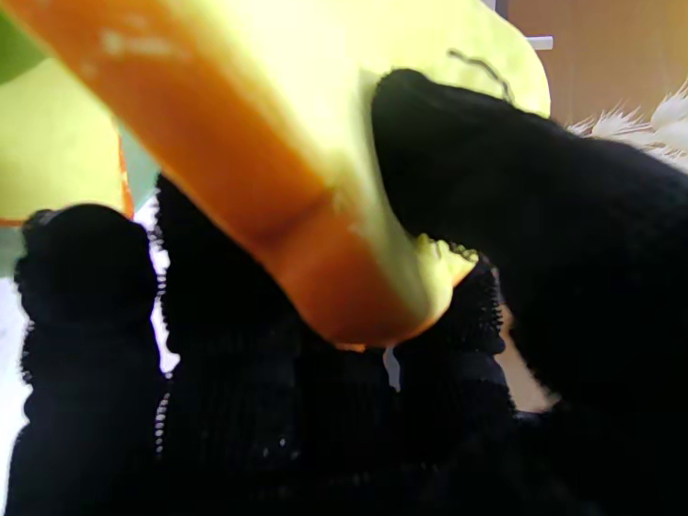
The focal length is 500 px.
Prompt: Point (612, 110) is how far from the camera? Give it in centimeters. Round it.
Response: 59 cm

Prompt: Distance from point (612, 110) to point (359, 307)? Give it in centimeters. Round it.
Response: 62 cm

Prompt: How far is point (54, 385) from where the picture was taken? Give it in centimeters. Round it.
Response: 9 cm

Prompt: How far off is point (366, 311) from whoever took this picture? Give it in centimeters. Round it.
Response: 8 cm

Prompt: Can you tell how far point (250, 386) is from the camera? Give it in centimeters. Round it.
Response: 9 cm

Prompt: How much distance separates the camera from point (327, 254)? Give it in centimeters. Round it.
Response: 8 cm

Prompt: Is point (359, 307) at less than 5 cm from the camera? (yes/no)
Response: no

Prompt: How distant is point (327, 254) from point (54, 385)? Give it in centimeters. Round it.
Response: 6 cm

